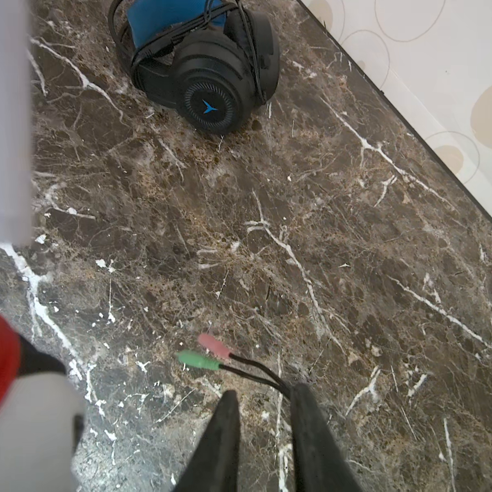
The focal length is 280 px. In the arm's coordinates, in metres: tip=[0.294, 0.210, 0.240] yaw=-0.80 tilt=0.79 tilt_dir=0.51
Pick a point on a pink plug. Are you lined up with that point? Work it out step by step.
Pink plug: pixel (208, 342)
Spot straight below the gripper: (210, 353)
Offset right in the picture ≈ -0.004 m
Offset up in the picture ≈ 0.011 m
Picture right, in the arm's axes = (cos(yaw), sin(yaw)) = (cos(-0.80), sin(-0.80)) = (0.697, -0.717)
Picture up, in the arm's axes = (-sin(yaw), cos(yaw)) = (0.717, 0.697)
Move = offset right × picture right + offset up × picture up = -0.004 × (0.697, -0.717) + 0.011 × (0.717, 0.697) = (0.005, 0.011) m
New position = tip + move = (0.294, 0.210) + (0.005, 0.011) = (0.299, 0.221) m
Distance to move = √(0.005² + 0.011²) = 0.012 m
Lined up (within 0.02 m)? 0.012 < 0.02, so yes
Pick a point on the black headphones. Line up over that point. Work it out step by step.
Black headphones: pixel (219, 79)
Spot straight below the gripper: (210, 353)
Offset right in the picture ≈ -0.012 m (measured parallel to the ground, though from here the point appears right of the landing spot)
Offset up in the picture ≈ 0.259 m
Picture right, in the arm's axes = (cos(yaw), sin(yaw)) = (cos(-0.80), sin(-0.80)) = (0.697, -0.717)
Picture up, in the arm's axes = (-sin(yaw), cos(yaw)) = (0.717, 0.697)
Move = offset right × picture right + offset up × picture up = -0.012 × (0.697, -0.717) + 0.259 × (0.717, 0.697) = (0.177, 0.189) m
New position = tip + move = (0.294, 0.210) + (0.177, 0.189) = (0.471, 0.399) m
Distance to move = √(0.177² + 0.189²) = 0.259 m
Lined up to begin with (within 0.02 m)? 0.259 ≥ 0.02, so no
